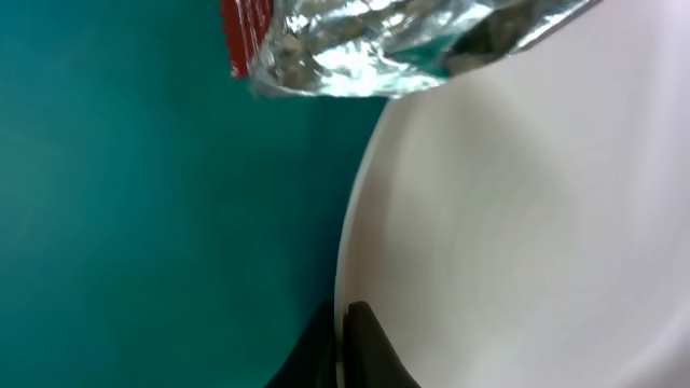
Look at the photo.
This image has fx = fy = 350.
I want to know how far point (101, 283) is from the camera.
Answer: 9.6cm
Find the distance between point (204, 260) and the camera.
Answer: 10.0cm
Which has the larger distance to the camera, point (555, 196) or point (102, 347)?
Answer: point (555, 196)
Tell me if point (182, 226) is beyond 6.1cm from the camera. Answer yes or no.
Answer: yes
How far does point (70, 282) lie from the point of view of this shot?
Answer: 9.4cm
Distance of point (173, 140) from the lens?
Answer: 8.9cm
